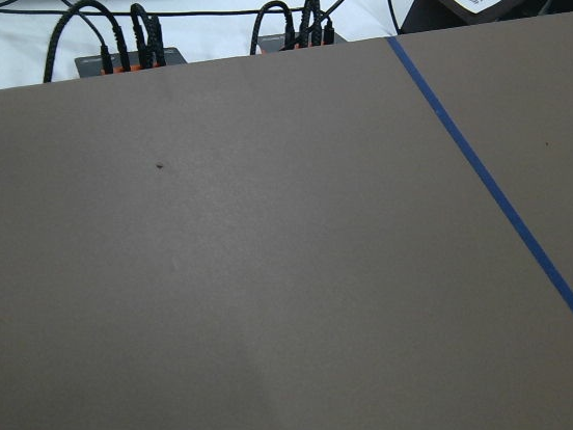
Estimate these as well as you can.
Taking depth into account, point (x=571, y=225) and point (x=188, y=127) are 273 millimeters apart.
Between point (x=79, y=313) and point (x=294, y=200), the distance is 134 millimeters.
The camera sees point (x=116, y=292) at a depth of 247 millimeters.
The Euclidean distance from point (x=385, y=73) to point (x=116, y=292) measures 258 millimeters.
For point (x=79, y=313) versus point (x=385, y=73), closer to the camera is point (x=79, y=313).
